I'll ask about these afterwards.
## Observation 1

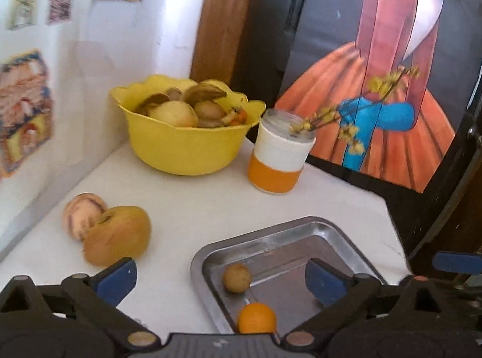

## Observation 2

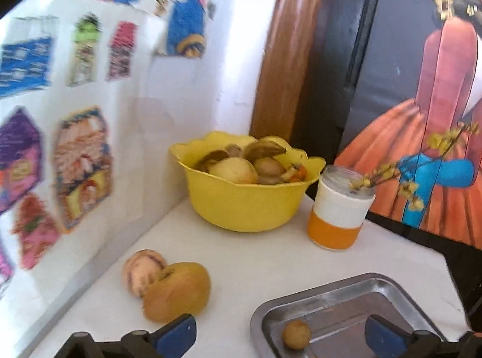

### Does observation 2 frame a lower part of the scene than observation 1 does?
no

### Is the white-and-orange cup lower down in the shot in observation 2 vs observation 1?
yes

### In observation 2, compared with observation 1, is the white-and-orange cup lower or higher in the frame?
lower

